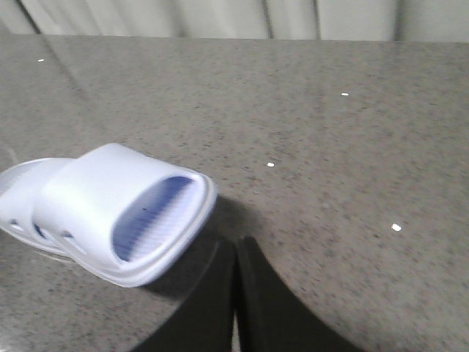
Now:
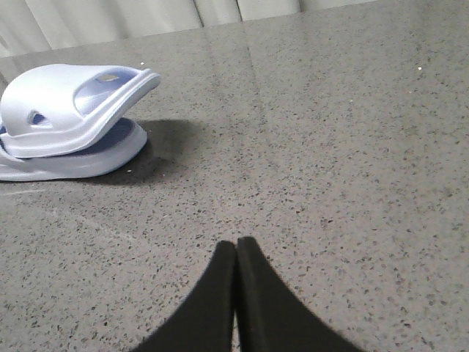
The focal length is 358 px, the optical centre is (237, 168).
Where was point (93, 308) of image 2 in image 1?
out of view
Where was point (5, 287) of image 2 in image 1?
out of view
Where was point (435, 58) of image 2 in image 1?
out of view
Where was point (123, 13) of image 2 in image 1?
[181, 9]
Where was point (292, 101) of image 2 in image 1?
[380, 214]
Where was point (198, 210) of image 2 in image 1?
out of view
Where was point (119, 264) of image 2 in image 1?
out of view
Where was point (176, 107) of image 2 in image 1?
[233, 177]
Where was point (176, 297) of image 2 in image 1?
out of view
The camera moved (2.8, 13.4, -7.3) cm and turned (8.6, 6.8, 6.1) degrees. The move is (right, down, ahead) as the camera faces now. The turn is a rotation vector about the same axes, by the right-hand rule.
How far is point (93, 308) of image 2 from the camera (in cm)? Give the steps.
Match in image 1: out of view, so can't triangulate
Estimated depth: about 23.0 cm
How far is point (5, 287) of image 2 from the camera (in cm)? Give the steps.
Match in image 1: out of view, so can't triangulate
Estimated depth: about 26.5 cm
